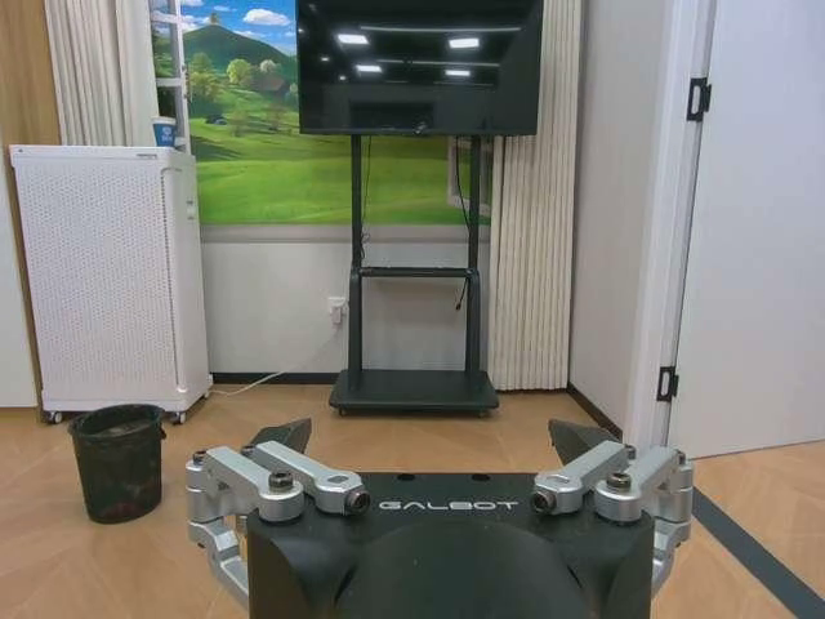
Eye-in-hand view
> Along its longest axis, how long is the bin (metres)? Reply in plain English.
I'd guess 0.32 m.
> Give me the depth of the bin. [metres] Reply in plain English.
Around 1.30 m.
